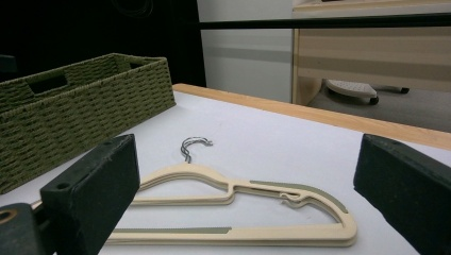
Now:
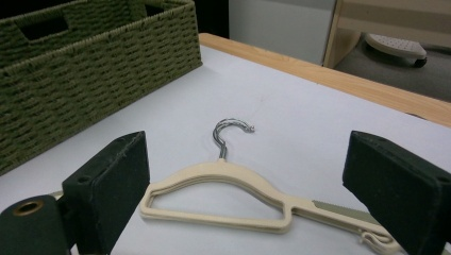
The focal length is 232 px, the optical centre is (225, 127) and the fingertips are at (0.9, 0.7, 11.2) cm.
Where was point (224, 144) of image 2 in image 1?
[188, 154]
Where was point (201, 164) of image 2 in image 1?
[169, 166]
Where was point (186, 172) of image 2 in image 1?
[158, 172]
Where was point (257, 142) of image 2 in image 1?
[215, 152]
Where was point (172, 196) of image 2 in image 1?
[147, 190]
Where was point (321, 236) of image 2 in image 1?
[254, 202]
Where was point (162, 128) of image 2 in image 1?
[141, 149]
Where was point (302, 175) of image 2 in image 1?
[245, 167]
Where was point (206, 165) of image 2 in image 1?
[173, 167]
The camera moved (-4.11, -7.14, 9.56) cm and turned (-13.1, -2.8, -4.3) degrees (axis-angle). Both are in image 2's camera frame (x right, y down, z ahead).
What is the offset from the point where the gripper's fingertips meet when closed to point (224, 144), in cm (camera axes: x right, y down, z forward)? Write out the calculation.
Match in image 1: (188, 154)
Lens distortion: small
With the camera's turn undone = (188, 154) rotated by (13.1, 2.8, 4.3) degrees = (200, 98)
Shift in y = 98 - 144 = -46 px
Pixels from centre = 98 - 127 = -29 px
Depth = (focal length × move down - pixels from centre × move ahead) / shift = (232 × (-7.14) - (-29) × 9.56) / (-46) = (-1656.48 - (-277.24)) / (-46) = -1379.24 / (-46) = 30.0 cm
Right of the camera = (x - centre x) × depth / focal length = (224 - 225) × 30.0 / 232 = -0.1 cm
Down from the camera = (y - centre y) × depth / focal length = (144 - 127) × 30.0 / 232 = 2.2 cm
Offset = (right, down, depth) - fingertips = (-0.1, 2.2, 30.0) - (0.9, 0.7, 11.2) = (-1.0, 1.5, 18.8) cm
Is that point where the fingertips would close? no
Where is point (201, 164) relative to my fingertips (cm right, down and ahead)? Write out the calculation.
Match in image 1: (169, 166)
Lens distortion: small
With the camera's turn undone = (169, 166) rotated by (13.1, 2.8, 4.3) degrees = (181, 109)
Shift in y = 109 - 164 = -55 px
Pixels from centre = 109 - 127 = -18 px
Depth = (focal length × move down - pixels from centre × move ahead) / shift = (232 × (-7.14) - (-18) × 9.56) / (-55) = (-1656.48 - (-172.08)) / (-55) = -1484.4 / (-55) = 27.0 cm
Right of the camera = (x - centre x) × depth / focal length = (201 - 225) × 27.0 / 232 = -2.8 cm
Down from the camera = (y - centre y) × depth / focal length = (164 - 127) × 27.0 / 232 = 4.3 cm
Offset = (right, down, depth) - fingertips = (-2.8, 4.3, 27.0) - (0.9, 0.7, 11.2) = (-3.7, 3.6, 15.8) cm
Is that point where the fingertips would close? no
